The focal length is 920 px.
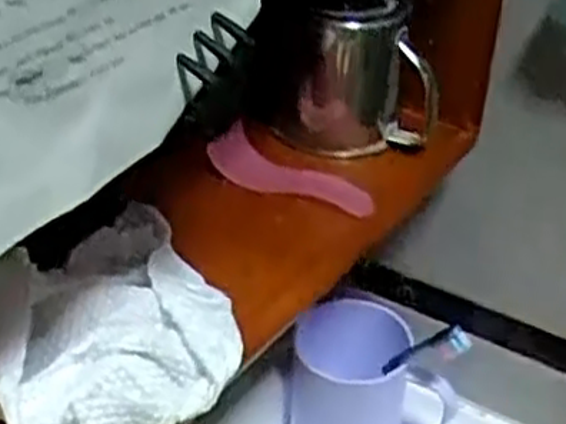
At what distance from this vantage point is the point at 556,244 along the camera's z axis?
61.6cm

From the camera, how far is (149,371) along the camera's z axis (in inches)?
14.02

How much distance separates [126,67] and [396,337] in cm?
42.4

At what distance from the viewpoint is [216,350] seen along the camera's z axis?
1.151 ft

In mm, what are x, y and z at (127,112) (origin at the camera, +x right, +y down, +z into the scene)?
(-45, -29, 273)

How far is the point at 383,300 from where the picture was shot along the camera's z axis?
0.664 meters

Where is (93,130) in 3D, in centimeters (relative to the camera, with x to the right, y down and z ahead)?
(-5.2, -2.2, 26.0)

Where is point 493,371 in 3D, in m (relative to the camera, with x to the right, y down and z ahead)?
(0.154, 0.117, 0.664)

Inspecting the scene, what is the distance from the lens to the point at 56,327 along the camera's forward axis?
0.370 m

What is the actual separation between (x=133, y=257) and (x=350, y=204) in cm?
11.7

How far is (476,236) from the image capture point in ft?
2.117

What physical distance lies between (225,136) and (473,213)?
0.219 meters

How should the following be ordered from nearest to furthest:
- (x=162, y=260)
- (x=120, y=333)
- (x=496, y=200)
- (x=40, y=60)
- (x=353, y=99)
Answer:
(x=40, y=60) → (x=120, y=333) → (x=162, y=260) → (x=353, y=99) → (x=496, y=200)

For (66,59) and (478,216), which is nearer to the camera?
(66,59)

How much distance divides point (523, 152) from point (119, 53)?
0.348 m

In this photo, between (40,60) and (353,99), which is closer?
(40,60)

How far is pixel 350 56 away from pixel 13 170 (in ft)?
0.966

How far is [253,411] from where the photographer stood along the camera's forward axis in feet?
2.290

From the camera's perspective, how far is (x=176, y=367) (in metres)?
0.356

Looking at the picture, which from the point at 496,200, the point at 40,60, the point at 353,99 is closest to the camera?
the point at 40,60

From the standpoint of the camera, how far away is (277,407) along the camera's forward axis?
69.4 centimetres

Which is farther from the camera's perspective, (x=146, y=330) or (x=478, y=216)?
(x=478, y=216)

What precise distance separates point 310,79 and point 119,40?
0.265m
